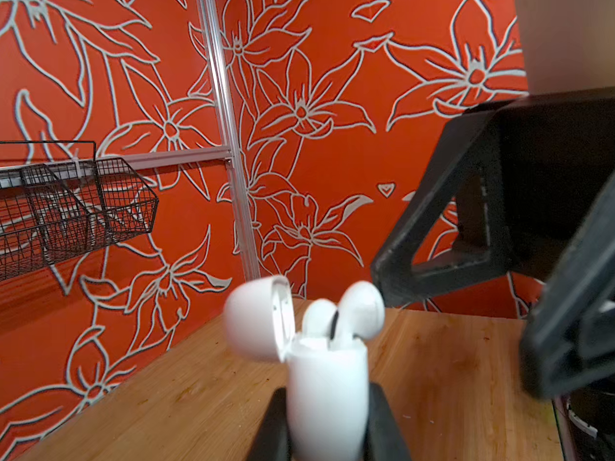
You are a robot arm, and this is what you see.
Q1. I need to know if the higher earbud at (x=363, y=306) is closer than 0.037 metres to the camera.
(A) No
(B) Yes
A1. A

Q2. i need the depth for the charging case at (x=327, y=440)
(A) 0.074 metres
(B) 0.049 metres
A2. A

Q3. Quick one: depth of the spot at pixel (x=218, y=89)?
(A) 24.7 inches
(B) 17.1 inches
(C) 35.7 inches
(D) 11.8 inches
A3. C

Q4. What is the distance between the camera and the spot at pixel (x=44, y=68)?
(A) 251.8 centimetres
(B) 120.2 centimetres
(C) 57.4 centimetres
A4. C

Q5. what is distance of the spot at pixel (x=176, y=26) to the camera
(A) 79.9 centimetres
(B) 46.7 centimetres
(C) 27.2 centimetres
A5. A

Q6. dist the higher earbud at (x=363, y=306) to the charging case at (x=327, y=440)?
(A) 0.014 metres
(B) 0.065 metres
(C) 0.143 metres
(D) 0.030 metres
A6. D

